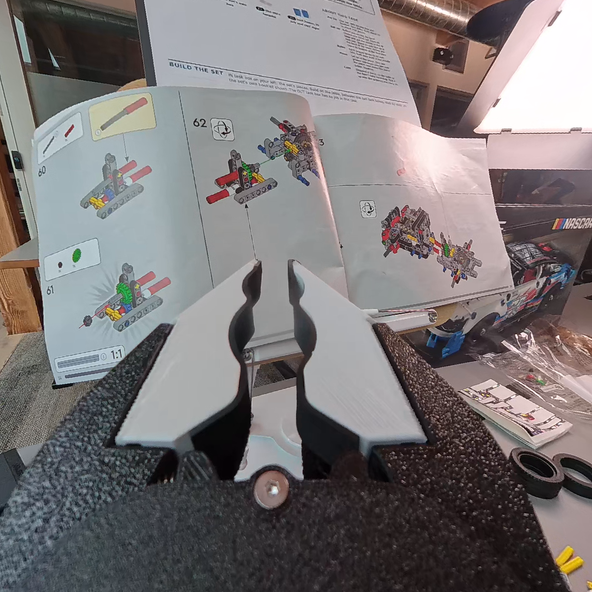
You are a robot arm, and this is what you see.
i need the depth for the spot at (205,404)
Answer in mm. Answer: 69 millimeters
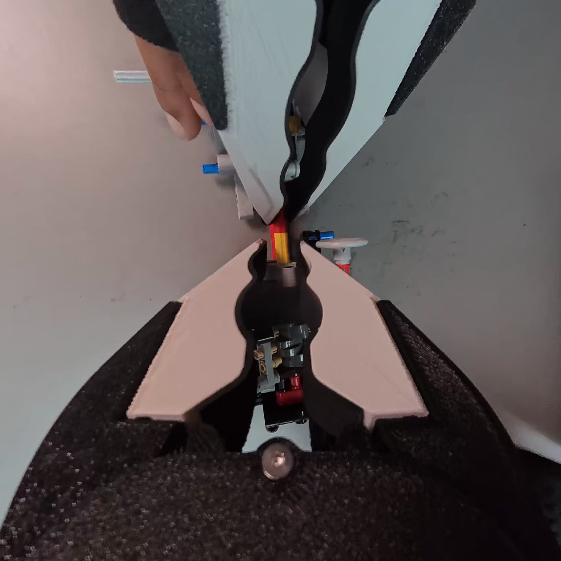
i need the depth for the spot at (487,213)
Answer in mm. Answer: 190 millimeters
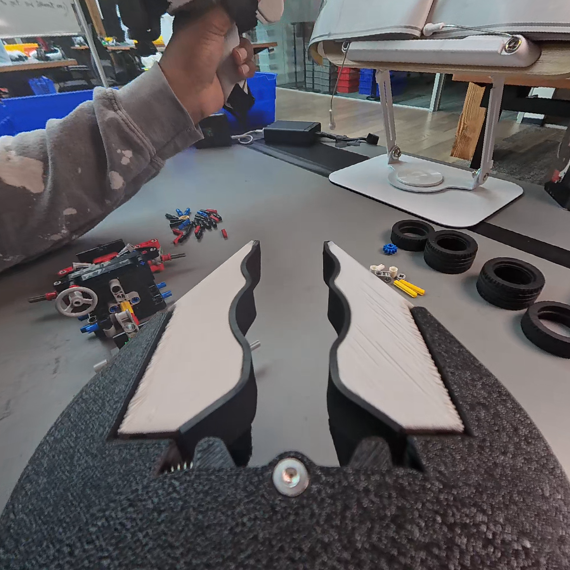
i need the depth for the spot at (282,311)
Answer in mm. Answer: 263 millimeters
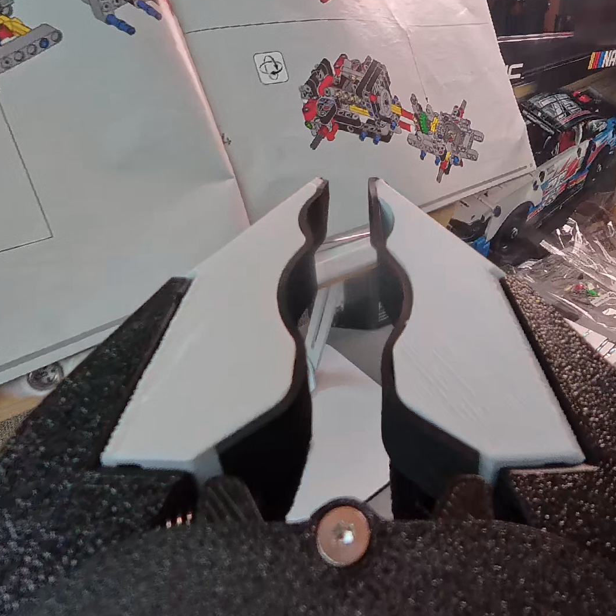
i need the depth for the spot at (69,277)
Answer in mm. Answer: 193 millimeters
